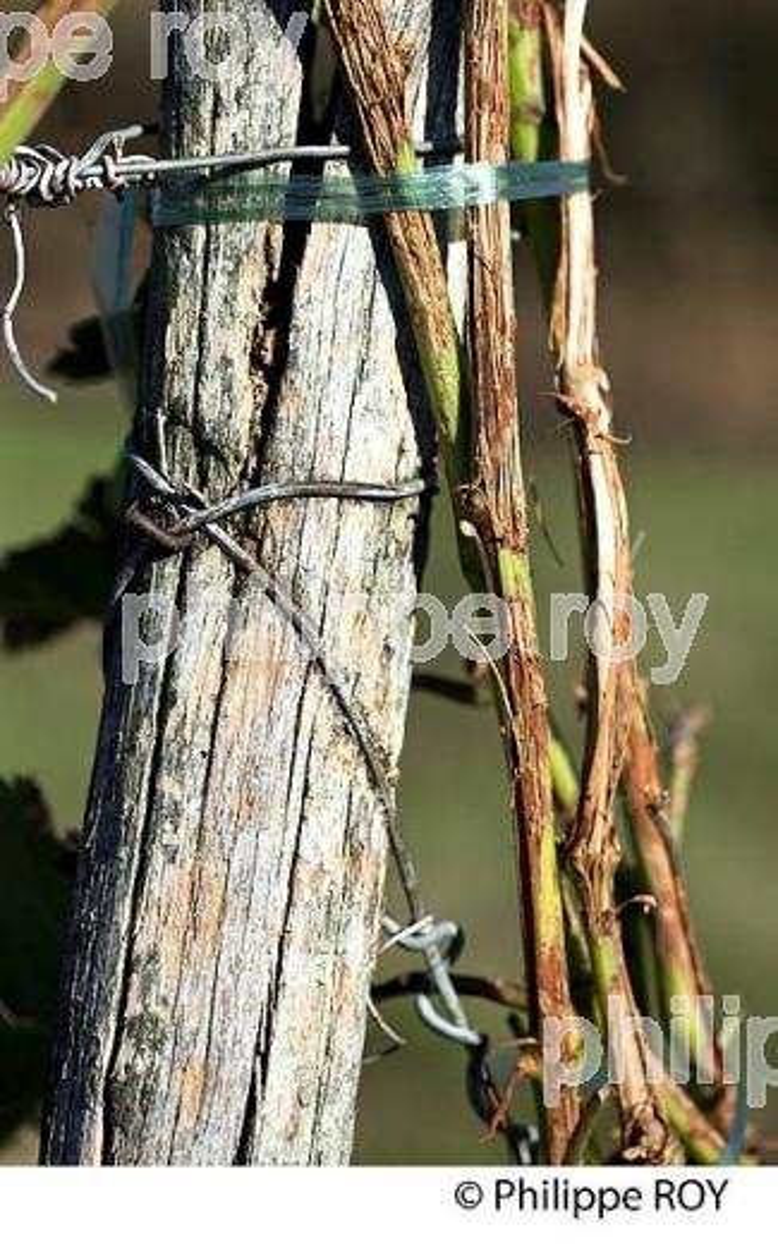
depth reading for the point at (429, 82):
84 centimetres.
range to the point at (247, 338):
84 centimetres.
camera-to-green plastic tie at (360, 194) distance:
83 centimetres.
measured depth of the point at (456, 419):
84 centimetres.
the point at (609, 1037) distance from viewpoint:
91 centimetres.
